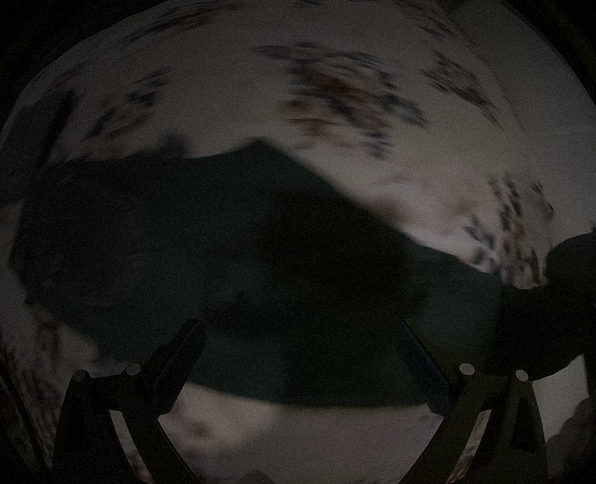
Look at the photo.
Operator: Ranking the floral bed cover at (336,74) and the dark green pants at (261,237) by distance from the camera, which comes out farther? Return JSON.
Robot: {"result": "floral bed cover"}
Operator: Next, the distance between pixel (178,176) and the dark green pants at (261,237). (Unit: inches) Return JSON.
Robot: {"result_in": 3.6}
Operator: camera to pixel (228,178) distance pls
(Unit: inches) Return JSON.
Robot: {"result_in": 6.9}
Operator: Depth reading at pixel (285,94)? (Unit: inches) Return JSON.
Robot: {"result_in": 8.0}
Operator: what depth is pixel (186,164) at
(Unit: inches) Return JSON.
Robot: {"result_in": 6.7}
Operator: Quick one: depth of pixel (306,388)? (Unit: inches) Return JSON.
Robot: {"result_in": 6.6}
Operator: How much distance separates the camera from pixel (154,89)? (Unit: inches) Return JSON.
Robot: {"result_in": 7.0}
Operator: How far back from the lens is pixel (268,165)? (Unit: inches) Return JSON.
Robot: {"result_in": 7.2}
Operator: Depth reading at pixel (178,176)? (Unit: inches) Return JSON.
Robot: {"result_in": 6.6}
